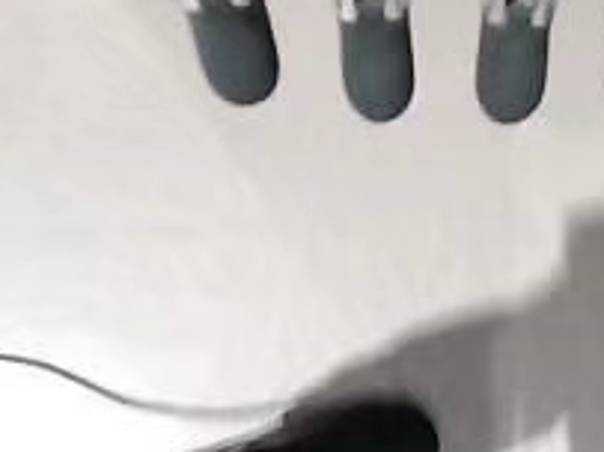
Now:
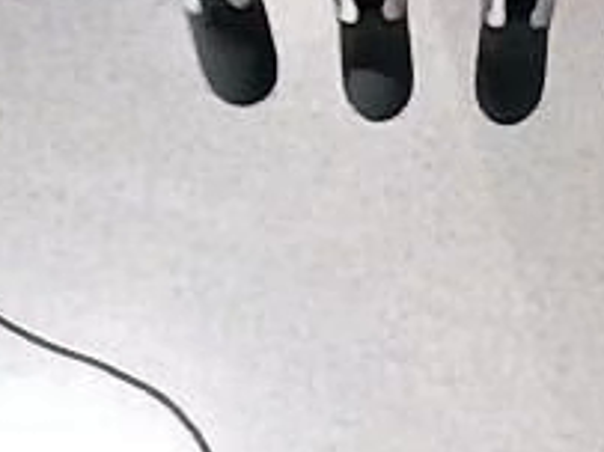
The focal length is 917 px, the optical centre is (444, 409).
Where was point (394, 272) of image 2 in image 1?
[105, 196]
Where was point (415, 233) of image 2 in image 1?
[110, 149]
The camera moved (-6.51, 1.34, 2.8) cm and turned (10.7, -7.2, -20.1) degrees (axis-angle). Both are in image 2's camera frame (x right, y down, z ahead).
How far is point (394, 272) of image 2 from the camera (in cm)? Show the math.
Same point in image 1: (105, 196)
Lens distortion: small
Corrected for the turn = (105, 196) rotated by (-10.7, 7.2, 20.1) degrees = (296, 295)
Parallax in x = 296 − 394 = -98 px
Pixels from centre = 296 − 444 = -148 px
Depth = (focal length × move right − pixels from centre × move ahead) ÷ parallax = (917 × (-6.51) − (-148) × 2.8) ÷ (-98) = (-5969.67 − (-414.4)) ÷ (-98) = -5555.27 ÷ (-98) = 56.7 cm
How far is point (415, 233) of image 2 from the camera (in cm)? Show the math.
Same point in image 1: (110, 149)
Lens distortion: small
Corrected for the turn = (110, 149) rotated by (-10.7, 7.2, 20.1) degrees = (317, 257)
Parallax in x = 317 − 415 = -98 px
Pixels from centre = 317 − 444 = -127 px
Depth = (focal length × move right − pixels from centre × move ahead) ÷ parallax = (917 × (-6.51) − (-127) × 2.8) ÷ (-98) = (-5969.67 − (-355.6)) ÷ (-98) = -5614.07 ÷ (-98) = 57.3 cm
